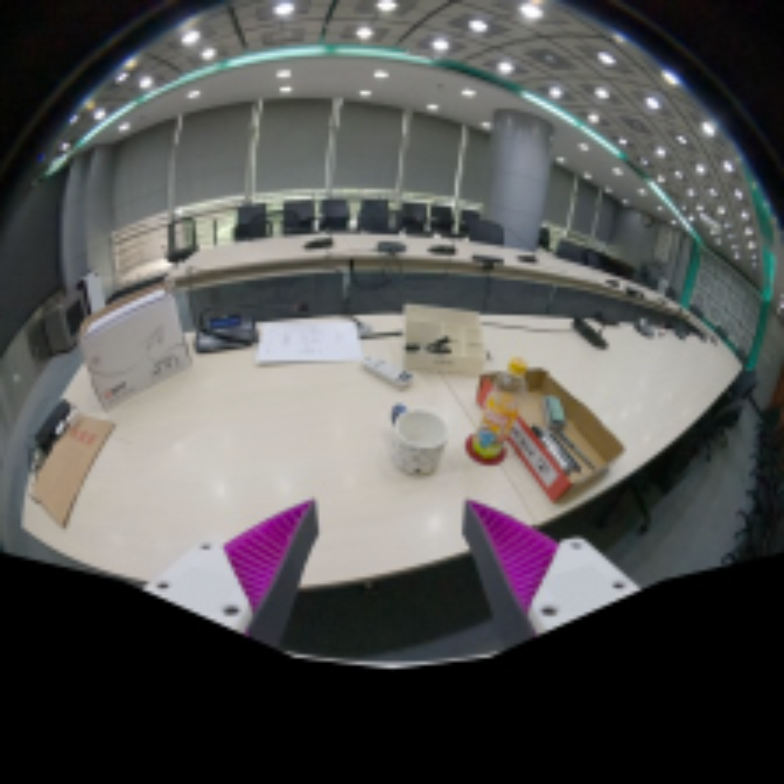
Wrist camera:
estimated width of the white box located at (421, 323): 0.223 m
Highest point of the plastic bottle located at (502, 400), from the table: 0.190 m
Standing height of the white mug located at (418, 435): 0.079 m
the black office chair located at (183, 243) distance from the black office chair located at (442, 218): 4.847 m
